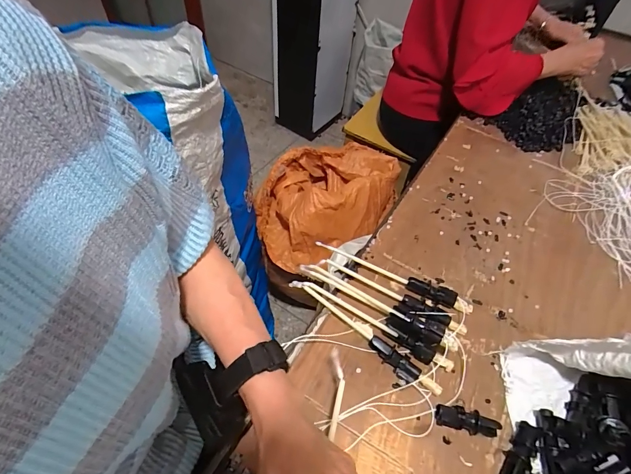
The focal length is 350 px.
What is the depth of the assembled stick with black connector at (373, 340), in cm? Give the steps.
Edge pixels: (298, 281), (436, 395)
Real size ≈ 22.3 cm
Size in the image = √((436 - 298)² + (395 - 281)²) = 179 px
Depth = focal length · real size / size in the image = 350 · 22.3 / 179 = 43.6 cm
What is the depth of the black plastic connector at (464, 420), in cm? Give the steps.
Edge pixels: (435, 409), (502, 428)
Real size ≈ 7.7 cm
Size in the image = √((502 - 435)² + (428 - 409)²) = 70 px
Depth = focal length · real size / size in the image = 350 · 7.7 / 70 = 38.5 cm
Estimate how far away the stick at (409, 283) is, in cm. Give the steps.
Edge pixels: (316, 245), (473, 307)
Real size ≈ 23.7 cm
Size in the image = √((473 - 316)² + (307 - 245)²) = 169 px
Depth = focal length · real size / size in the image = 350 · 23.7 / 169 = 49.1 cm
